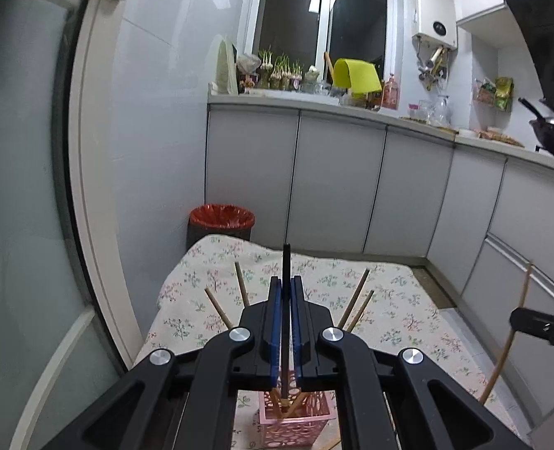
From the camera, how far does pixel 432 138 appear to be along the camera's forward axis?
3.320ft

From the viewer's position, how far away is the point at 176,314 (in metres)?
0.42

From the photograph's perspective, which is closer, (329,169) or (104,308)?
(104,308)

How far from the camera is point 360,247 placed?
1238 mm

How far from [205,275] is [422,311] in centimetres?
50.2

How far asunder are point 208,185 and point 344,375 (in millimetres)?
1147

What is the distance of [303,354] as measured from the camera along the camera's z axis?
7.3 cm

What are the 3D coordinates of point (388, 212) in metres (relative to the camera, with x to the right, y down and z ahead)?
(0.543, -0.060, 1.162)

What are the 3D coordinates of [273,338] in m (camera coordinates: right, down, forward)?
(-0.001, 0.038, 0.080)

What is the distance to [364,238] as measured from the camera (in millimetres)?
1217

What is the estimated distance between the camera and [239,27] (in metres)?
1.31

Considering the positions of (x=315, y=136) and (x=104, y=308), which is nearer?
(x=104, y=308)

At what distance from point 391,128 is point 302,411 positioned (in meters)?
1.11

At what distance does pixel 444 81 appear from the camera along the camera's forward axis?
1.32 meters

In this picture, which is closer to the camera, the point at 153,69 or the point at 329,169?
the point at 153,69

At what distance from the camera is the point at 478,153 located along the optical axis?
83.5 centimetres

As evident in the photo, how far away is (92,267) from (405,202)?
1245 millimetres

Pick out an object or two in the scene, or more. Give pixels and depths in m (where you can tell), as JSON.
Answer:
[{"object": "black chopstick", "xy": [286, 279]}, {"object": "pink holder", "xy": [294, 424], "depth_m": 0.198}, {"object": "floral cloth", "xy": [394, 308], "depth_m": 0.509}]
